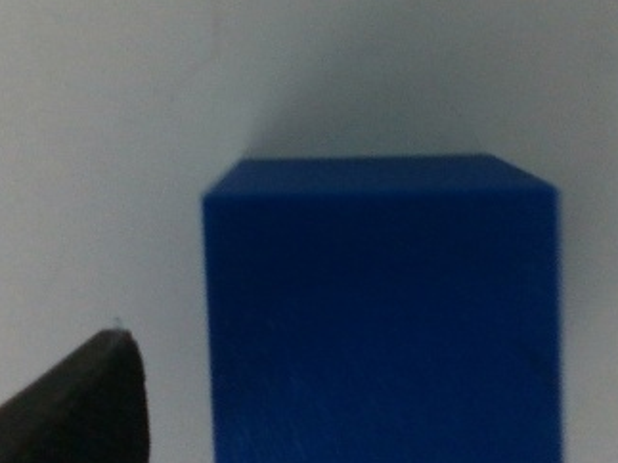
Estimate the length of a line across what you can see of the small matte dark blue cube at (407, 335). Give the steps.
Real size ≈ 4.7 cm
Edges: (208, 338), (559, 334)
Size in the image = sqrt((559 - 208)^2 + (338 - 334)^2) = 351 px
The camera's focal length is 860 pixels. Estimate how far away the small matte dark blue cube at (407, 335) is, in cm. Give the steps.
Depth = focal length * real size / size in the image = 860 * 4.7 / 351 = 11.5 cm
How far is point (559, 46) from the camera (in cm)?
16.2
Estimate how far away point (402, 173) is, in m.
0.141
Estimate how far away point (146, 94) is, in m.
0.165
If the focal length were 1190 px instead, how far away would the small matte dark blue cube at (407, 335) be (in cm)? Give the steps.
Depth = focal length * real size / size in the image = 1190 * 4.7 / 351 = 15.9 cm
